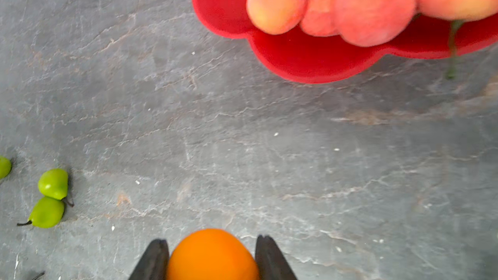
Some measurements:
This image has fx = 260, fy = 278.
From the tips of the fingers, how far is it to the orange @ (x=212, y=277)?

2.2 cm

